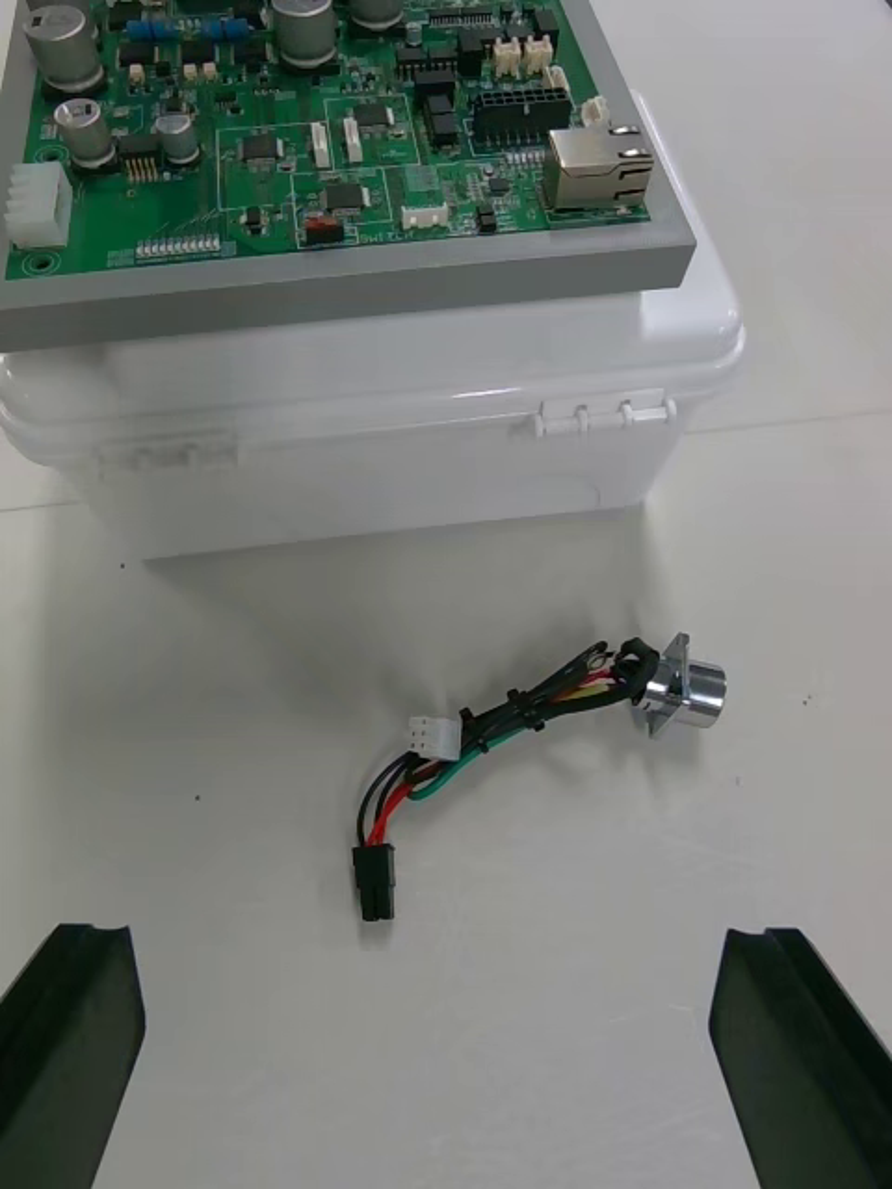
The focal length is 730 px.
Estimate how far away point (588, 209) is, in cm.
20.0
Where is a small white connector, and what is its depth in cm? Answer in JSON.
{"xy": [437, 736], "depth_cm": 26.6}
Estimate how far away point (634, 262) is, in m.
0.199
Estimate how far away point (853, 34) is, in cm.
52.8
